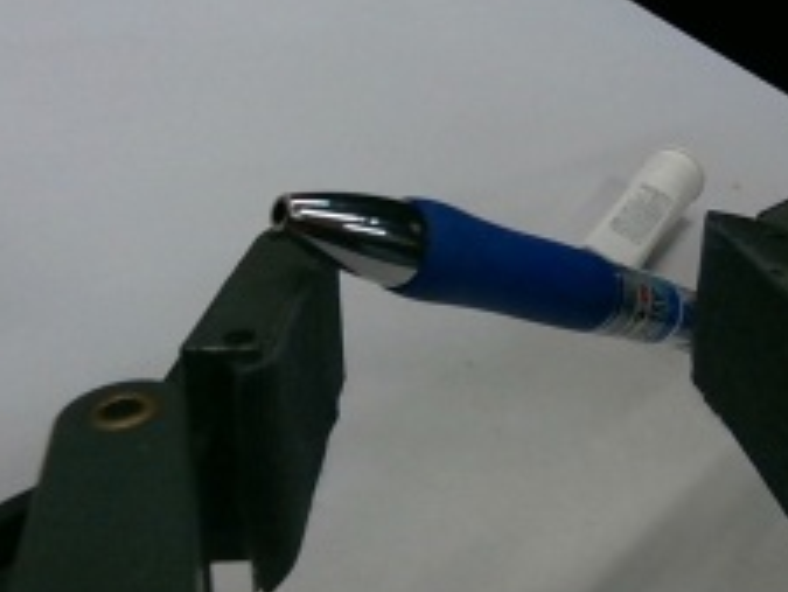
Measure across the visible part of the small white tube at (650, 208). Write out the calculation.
Real span ≈ 2.1 cm
Edges: (627, 190), (674, 227)
Span in pixels = √((674 − 627)² + (227 − 190)²) = 60 px
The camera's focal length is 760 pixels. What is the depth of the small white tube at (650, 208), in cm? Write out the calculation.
Distance = focal length × real span ÷ span in pixels = 760 × 2.1 ÷ 60 = 26.6 cm
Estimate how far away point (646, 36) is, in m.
0.502
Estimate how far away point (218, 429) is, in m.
0.069
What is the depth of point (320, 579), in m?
0.155
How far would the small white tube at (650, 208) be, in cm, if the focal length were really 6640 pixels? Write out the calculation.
Distance = focal length × real span ÷ span in pixels = 6640 × 2.1 ÷ 60 = 232.4 cm
